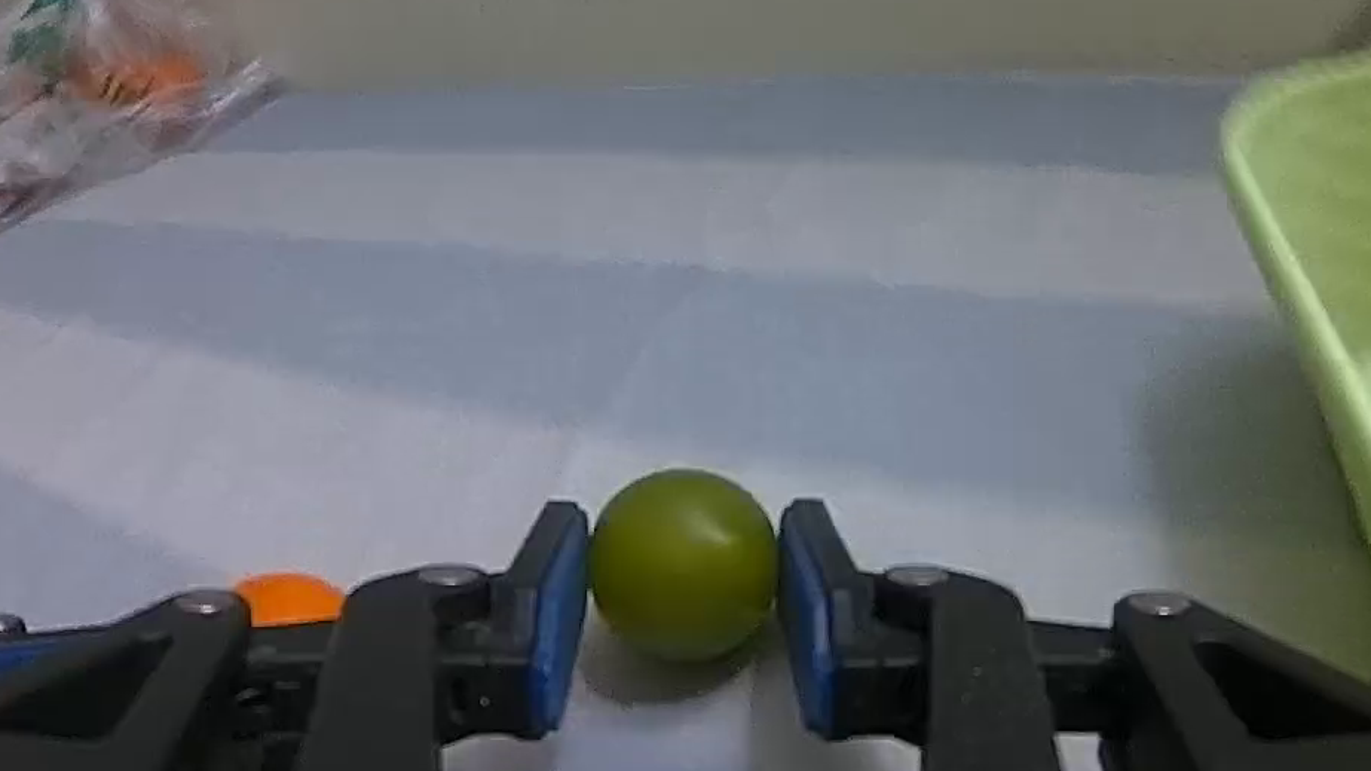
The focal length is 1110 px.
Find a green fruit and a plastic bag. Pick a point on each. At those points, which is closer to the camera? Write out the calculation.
Green fruit: pixel (684, 557), depth ≈ 13.4 cm
Plastic bag: pixel (113, 67), depth ≈ 45.2 cm
Compare the depths: 13.4 < 45.2
Closer: green fruit
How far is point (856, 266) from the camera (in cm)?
25.0
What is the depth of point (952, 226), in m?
0.256
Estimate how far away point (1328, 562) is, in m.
0.145
